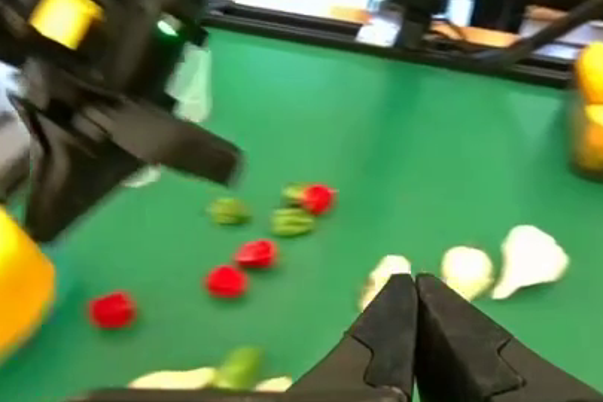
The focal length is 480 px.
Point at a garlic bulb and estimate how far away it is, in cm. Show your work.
Position in the image: (465, 265)
Edges: (442, 273), (492, 273)
Span in pixels = 492 - 442 = 50 px
Physical span ~ 4.4 cm
Distance = focal length * physical span / span in pixels = 480 * 4.4 / 50 = 42.2 cm
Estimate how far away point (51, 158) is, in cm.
25.1
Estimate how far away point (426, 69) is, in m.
0.76
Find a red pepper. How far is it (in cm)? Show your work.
Position in the image: (256, 255)
Edges: (237, 253), (277, 253)
Span in pixels = 277 - 237 = 40 px
Physical span ~ 3.8 cm
Distance = focal length * physical span / span in pixels = 480 * 3.8 / 40 = 45.6 cm
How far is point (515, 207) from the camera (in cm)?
54.8
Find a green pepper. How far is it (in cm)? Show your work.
Position in the image: (294, 221)
Edges: (273, 222), (314, 222)
Span in pixels = 314 - 273 = 41 px
Physical span ~ 4.2 cm
Distance = focal length * physical span / span in pixels = 480 * 4.2 / 41 = 49.2 cm
